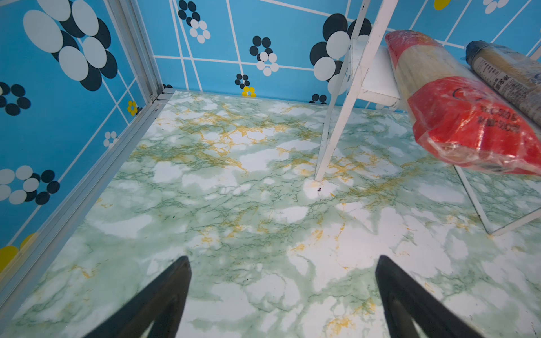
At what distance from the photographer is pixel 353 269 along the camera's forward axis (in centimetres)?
24.2

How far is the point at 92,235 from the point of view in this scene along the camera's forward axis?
0.230 m

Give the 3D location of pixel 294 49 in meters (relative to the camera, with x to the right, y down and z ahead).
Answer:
(0.027, -0.237, 0.450)

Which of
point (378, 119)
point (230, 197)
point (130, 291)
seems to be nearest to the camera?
point (130, 291)

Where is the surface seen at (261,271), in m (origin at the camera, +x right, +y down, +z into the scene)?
(-0.025, 0.129, 0.227)

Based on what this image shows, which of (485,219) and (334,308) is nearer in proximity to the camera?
(334,308)

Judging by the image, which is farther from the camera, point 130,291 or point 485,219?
point 485,219

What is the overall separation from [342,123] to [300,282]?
18.8 cm

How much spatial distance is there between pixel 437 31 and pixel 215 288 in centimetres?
63.6

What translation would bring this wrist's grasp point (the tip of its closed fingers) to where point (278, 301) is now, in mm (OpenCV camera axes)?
(-4, 100, 116)

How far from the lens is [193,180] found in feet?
0.983

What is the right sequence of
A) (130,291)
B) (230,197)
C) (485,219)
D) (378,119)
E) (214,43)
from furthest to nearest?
1. (378,119)
2. (214,43)
3. (485,219)
4. (230,197)
5. (130,291)

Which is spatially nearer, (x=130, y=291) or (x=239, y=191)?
(x=130, y=291)

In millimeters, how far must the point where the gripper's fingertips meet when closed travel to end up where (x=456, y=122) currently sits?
154

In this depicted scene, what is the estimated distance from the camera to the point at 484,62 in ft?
0.907

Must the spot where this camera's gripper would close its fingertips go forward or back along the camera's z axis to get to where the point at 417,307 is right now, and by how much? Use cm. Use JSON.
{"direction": "back", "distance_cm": 2.8}

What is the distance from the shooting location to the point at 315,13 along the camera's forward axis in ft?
1.333

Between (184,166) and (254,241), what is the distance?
16.9cm

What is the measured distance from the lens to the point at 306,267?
0.237 m

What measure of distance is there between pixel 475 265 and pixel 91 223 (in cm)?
51.4

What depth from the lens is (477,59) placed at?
0.950ft

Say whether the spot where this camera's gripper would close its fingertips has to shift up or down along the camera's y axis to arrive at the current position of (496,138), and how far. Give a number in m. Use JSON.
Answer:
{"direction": "up", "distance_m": 0.063}

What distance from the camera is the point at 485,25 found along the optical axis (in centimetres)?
43.0

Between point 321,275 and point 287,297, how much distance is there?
0.157 ft

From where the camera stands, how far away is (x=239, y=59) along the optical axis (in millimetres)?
459

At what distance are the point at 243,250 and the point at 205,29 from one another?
0.432 metres

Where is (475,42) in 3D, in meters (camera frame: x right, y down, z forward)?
(0.310, -0.171, 0.303)
